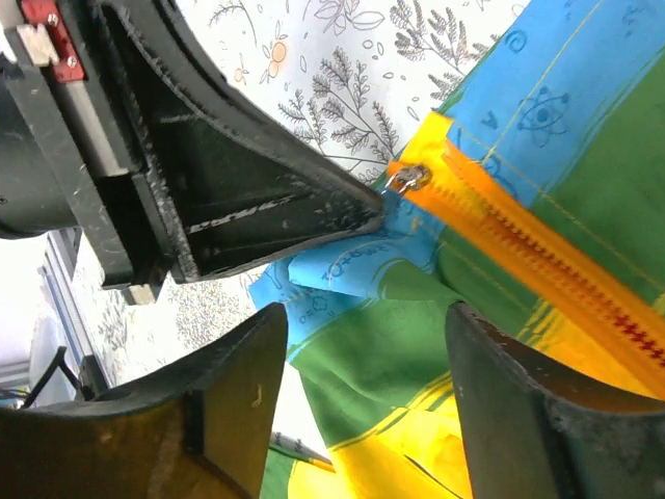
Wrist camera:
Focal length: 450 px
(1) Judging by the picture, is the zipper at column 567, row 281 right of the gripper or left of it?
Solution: Right
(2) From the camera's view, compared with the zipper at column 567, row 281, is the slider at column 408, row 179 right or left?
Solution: Left
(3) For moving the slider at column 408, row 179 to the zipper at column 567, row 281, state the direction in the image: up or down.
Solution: Down
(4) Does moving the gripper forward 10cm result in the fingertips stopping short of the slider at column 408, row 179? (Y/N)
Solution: N
